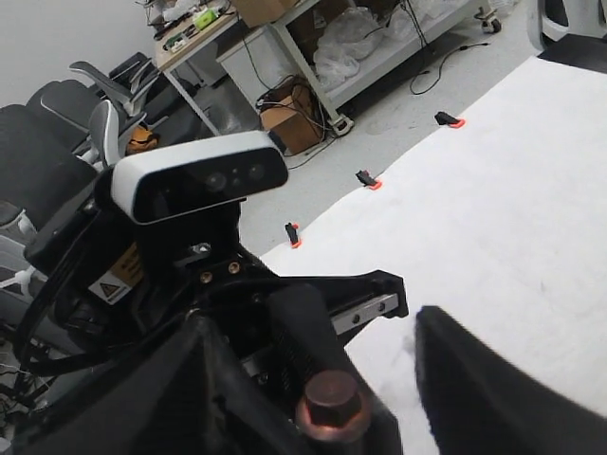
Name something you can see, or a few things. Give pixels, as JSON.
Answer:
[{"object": "copper bolt", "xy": [332, 405]}]

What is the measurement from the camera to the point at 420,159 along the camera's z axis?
0.69 metres

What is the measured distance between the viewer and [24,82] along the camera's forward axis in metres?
3.33

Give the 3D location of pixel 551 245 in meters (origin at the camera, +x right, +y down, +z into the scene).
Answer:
(0.249, 0.040, 0.478)

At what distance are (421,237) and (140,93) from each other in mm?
2770

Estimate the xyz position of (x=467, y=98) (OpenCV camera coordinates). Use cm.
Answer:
(66.6, -45.3, 194.9)

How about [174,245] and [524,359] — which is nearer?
[174,245]

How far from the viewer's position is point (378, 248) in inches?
23.99

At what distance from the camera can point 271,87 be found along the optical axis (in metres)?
2.60

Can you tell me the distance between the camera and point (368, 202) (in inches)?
27.14

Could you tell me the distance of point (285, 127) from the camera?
2327 millimetres

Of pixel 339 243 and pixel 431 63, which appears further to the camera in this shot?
pixel 431 63

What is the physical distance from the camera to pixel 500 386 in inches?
3.22

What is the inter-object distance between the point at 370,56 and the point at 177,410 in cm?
235.8

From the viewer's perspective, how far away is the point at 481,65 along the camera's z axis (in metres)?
2.06

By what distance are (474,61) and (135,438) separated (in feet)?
7.55

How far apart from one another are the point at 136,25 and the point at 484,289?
3493 millimetres

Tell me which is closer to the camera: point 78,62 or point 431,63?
point 431,63
